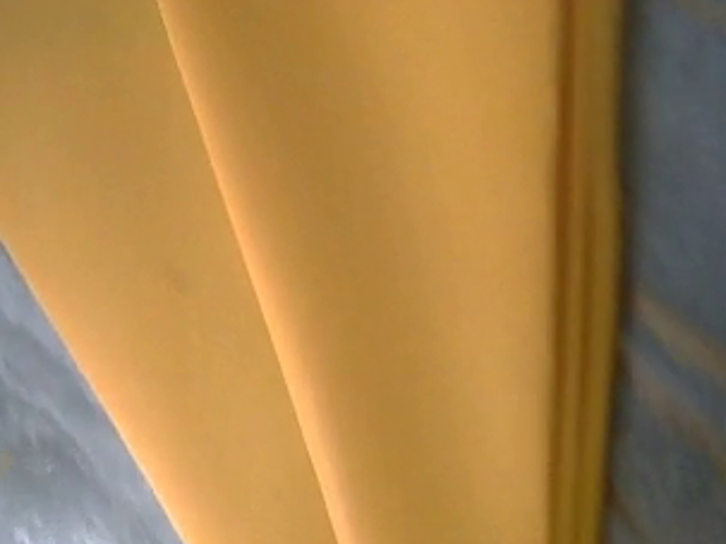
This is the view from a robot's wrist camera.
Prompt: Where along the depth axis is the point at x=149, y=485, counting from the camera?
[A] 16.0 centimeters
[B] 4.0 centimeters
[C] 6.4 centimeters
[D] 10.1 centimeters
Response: D

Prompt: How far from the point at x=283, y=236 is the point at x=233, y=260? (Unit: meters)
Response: 0.007 meters.

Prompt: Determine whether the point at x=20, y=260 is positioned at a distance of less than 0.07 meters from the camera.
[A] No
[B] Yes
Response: A

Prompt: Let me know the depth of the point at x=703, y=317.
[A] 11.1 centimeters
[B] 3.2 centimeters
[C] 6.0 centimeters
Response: C

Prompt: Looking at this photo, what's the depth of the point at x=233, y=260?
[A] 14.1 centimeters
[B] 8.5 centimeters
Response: B

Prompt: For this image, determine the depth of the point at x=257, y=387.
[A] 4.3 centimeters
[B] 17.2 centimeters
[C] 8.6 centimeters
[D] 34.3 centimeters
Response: C

